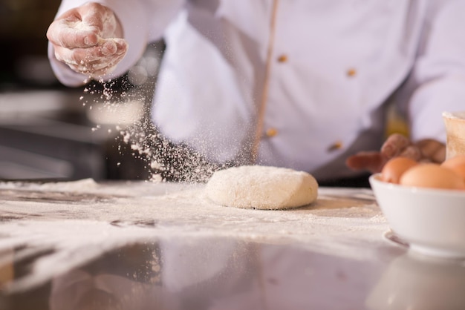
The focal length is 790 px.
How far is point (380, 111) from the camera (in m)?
1.781
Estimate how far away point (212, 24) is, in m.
1.694
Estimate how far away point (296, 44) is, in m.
1.679
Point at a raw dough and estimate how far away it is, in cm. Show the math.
Position in the image: (262, 188)
Edge pixels: (206, 188), (317, 189)
Size in pixels = sqrt((317 - 206)^2 + (189 - 188)^2) = 111 px
Physical size ≈ 17.0 cm
Depth = focal length * physical size / size in pixels = 790 * 17.0 / 111 = 121.0 cm
